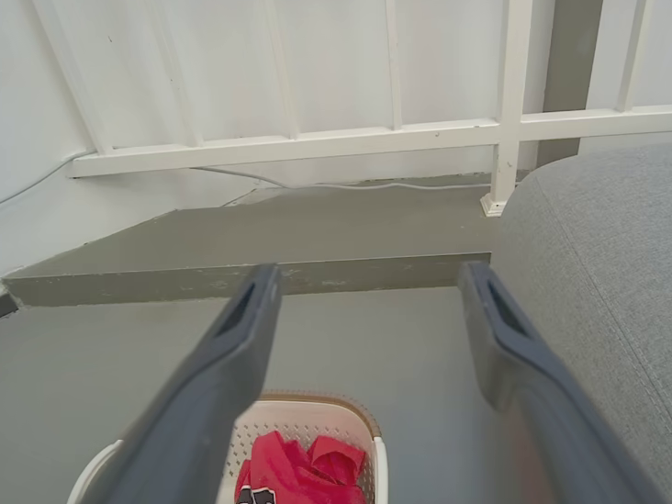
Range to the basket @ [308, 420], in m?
Approximately 0.52 m.

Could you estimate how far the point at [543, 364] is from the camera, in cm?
Close to 8 cm.

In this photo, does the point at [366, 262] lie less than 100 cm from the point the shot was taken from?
yes

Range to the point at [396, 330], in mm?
It's about 755 mm away.

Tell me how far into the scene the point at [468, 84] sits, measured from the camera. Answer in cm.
Depth: 98 cm.

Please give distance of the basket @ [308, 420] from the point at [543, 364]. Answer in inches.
That's roughly 19 in.

